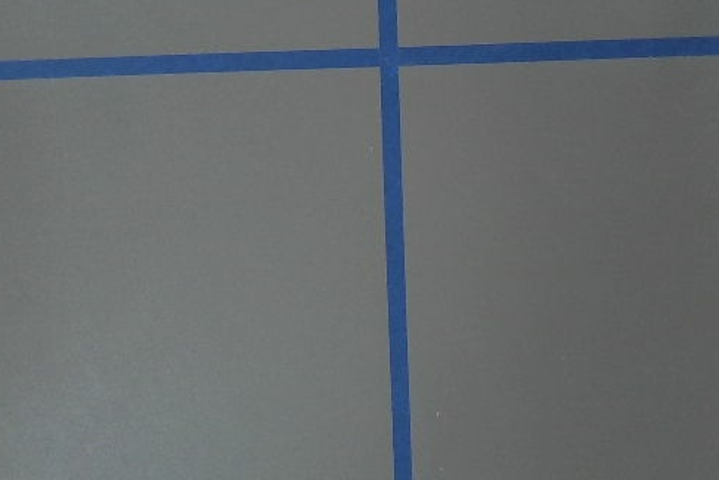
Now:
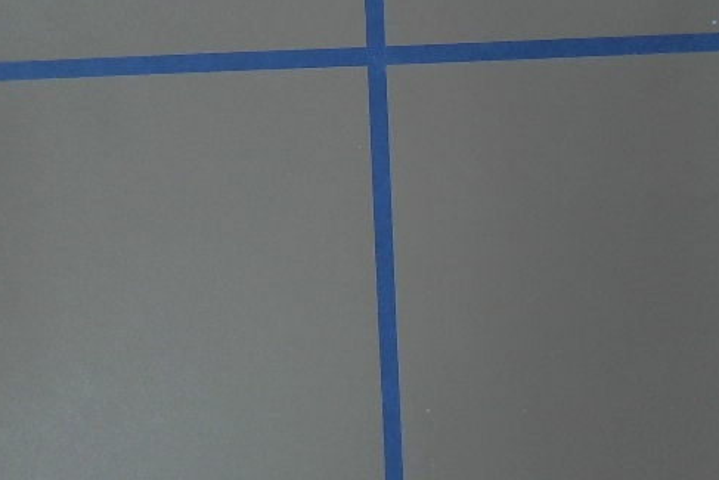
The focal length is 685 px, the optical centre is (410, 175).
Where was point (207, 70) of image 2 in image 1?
[218, 70]
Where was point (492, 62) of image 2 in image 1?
[505, 64]
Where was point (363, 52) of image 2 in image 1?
[376, 53]
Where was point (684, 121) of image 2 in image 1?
[699, 125]
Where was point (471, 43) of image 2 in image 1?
[485, 45]
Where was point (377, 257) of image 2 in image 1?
[388, 260]
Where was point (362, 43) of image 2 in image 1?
[374, 44]
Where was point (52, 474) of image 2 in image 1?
[61, 474]
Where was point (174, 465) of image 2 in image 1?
[183, 466]
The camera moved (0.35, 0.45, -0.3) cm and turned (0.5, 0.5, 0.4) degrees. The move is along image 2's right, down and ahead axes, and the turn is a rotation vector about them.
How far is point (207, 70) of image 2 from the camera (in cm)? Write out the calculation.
Same point in image 1: (218, 70)
Lens distortion: small
Corrected for the turn = (218, 70) rotated by (-0.5, -0.5, -0.4) degrees = (211, 77)
Disparity in y = 77 - 70 = 7 px, too small to triangulate
Estimated depth: about 37.3 cm
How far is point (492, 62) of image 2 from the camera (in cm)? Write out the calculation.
Same point in image 1: (505, 64)
Lens distortion: small
Corrected for the turn = (505, 64) rotated by (-0.5, -0.5, -0.4) degrees = (498, 70)
Disparity in y = 70 - 62 = 8 px, too small to triangulate
Estimated depth: about 37.2 cm
